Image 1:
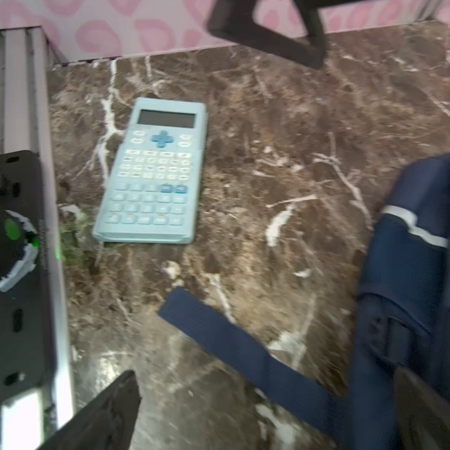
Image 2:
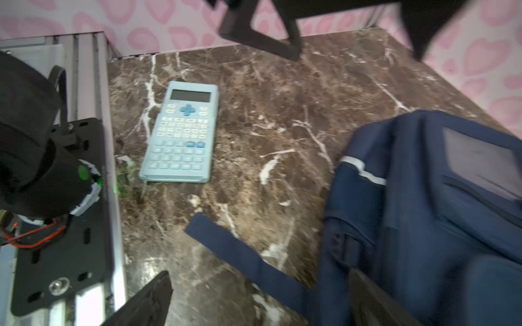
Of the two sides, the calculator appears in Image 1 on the left.
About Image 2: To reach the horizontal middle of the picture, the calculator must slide right.
